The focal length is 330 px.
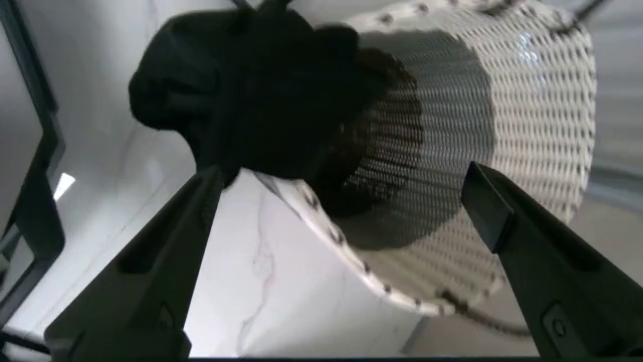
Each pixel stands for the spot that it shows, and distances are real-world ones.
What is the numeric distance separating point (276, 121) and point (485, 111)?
48.1 cm

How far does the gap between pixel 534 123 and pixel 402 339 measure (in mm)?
903

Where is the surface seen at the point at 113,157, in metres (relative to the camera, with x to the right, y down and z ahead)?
(-0.362, -0.040, 0.569)

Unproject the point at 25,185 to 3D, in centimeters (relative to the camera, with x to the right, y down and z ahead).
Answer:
(-30.7, 0.6, 33.7)

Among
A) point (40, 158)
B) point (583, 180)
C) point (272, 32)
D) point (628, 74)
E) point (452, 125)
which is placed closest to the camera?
point (272, 32)

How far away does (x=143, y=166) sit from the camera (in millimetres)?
596

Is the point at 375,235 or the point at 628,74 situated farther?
the point at 628,74

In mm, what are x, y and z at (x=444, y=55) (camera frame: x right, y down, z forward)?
(205, -202, 526)

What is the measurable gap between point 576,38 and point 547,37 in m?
0.03

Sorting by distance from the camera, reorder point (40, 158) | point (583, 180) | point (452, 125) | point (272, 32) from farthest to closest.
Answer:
point (452, 125), point (583, 180), point (40, 158), point (272, 32)

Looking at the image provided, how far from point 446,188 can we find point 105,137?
633 mm

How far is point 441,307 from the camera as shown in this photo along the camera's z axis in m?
0.35

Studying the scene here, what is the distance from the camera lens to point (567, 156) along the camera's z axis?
1.691ft

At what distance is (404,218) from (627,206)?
853mm

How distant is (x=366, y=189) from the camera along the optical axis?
2.439ft

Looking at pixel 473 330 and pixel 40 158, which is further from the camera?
pixel 473 330

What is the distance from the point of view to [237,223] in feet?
2.35

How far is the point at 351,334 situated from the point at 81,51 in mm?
966

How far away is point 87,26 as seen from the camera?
1.640ft

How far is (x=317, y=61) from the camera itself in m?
0.23

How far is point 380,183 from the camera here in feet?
2.41

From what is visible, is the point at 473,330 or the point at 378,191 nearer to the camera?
the point at 378,191

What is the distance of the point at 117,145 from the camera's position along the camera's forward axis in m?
0.57
